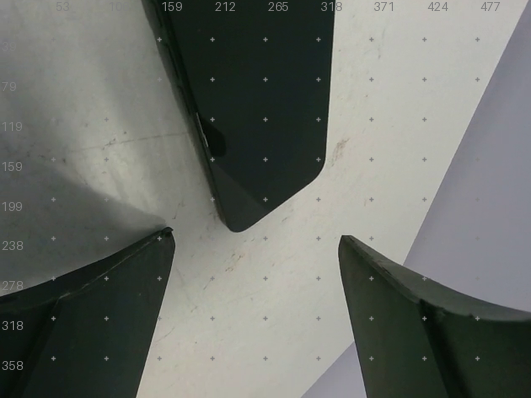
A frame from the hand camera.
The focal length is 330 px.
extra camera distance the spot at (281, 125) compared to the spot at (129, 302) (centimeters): 5.8
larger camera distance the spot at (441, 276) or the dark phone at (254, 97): spot at (441, 276)
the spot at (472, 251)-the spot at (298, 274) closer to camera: spot at (298, 274)
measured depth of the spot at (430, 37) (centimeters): 22.6
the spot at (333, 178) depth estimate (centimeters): 23.6
